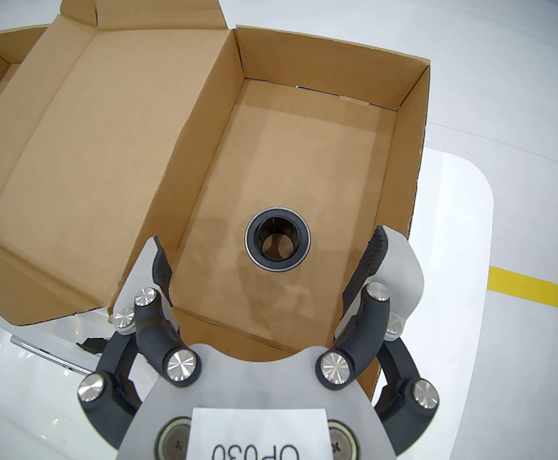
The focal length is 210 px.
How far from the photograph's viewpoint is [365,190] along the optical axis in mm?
241

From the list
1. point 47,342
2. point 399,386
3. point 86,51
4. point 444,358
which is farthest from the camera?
point 86,51

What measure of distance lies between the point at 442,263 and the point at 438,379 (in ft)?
0.39

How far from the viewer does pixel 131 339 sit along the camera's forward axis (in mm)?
81

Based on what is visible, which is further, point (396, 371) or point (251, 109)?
point (251, 109)

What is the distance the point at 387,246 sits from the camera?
0.296ft

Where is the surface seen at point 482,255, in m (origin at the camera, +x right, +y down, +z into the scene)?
(0.239, 0.036, 0.217)

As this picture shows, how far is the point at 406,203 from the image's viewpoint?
17.9cm

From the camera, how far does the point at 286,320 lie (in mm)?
217

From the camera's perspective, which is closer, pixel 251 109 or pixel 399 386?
pixel 399 386

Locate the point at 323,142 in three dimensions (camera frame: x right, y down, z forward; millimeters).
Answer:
(66, -101, 256)

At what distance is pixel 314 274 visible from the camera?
22.4 cm

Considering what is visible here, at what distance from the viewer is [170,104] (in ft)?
0.69

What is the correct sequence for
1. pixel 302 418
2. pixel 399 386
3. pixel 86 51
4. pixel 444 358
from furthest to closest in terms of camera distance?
pixel 86 51
pixel 444 358
pixel 399 386
pixel 302 418

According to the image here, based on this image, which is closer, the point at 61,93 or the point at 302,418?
the point at 302,418

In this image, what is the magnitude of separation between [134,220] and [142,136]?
8.8 centimetres

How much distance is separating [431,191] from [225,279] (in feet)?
0.85

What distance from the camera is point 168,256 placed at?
0.757 ft

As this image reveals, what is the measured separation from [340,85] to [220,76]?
0.472ft

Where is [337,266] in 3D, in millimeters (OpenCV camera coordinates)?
(72, 47, 225)

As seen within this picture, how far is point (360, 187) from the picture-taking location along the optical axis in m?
0.24

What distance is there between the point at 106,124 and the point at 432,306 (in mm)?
398

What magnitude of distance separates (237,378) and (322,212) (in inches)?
7.95
